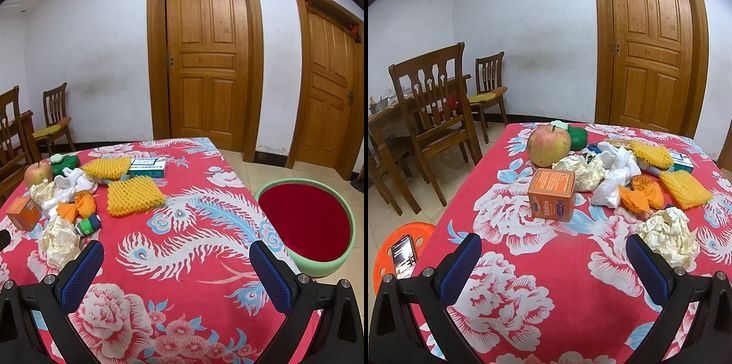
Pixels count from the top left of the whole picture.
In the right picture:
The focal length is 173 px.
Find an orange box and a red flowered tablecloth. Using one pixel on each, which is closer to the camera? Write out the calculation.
Orange box: pixel (553, 196), depth ~ 18.2 cm
Red flowered tablecloth: pixel (557, 280), depth ~ 15.0 cm
Compare the depths: 15.0 < 18.2
Closer: red flowered tablecloth
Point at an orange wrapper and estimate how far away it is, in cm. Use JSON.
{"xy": [641, 196], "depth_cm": 20.4}
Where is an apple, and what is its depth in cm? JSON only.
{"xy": [548, 146], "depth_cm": 25.4}
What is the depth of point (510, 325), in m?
0.11
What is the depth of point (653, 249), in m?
0.14
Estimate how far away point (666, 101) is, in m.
1.26
